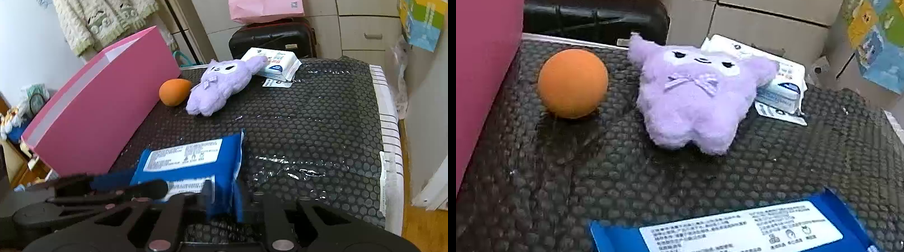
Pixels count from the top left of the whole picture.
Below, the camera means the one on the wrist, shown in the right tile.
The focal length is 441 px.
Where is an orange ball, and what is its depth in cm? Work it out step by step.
Pixel: (574, 82)
Edges: (569, 119), (576, 48)
Size in the image = sqrt((576 - 569)^2 + (119 - 48)^2) = 71 px
Real size ≈ 4.1 cm
Distance from the camera = focal length * real size / size in the image = 441 * 4.1 / 71 = 25.5 cm
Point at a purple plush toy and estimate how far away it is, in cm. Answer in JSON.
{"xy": [691, 98], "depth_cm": 24.2}
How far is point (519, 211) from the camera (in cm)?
19.2
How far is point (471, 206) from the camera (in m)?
0.187
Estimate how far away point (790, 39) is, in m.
1.129
